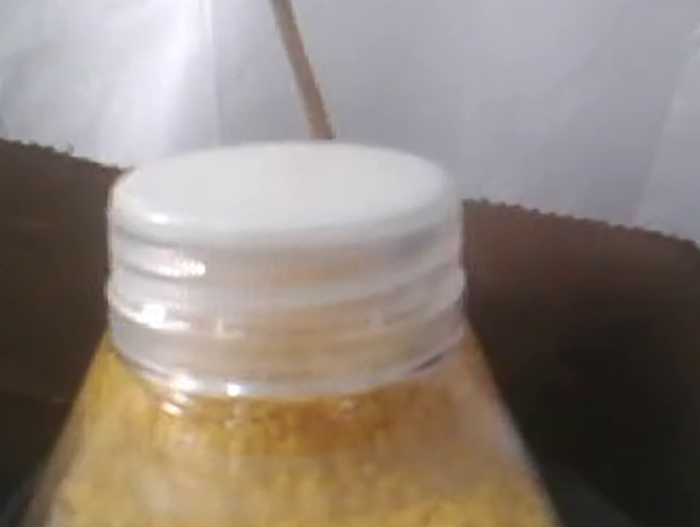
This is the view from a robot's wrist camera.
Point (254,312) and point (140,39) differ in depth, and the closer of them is point (254,312).
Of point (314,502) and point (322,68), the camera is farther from point (322,68).
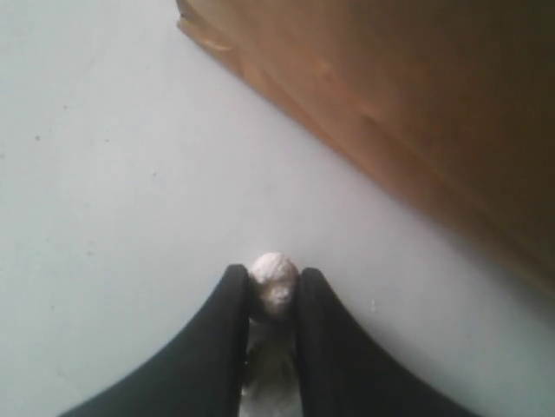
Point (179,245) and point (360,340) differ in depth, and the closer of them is point (360,340).
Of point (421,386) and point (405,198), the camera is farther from point (405,198).
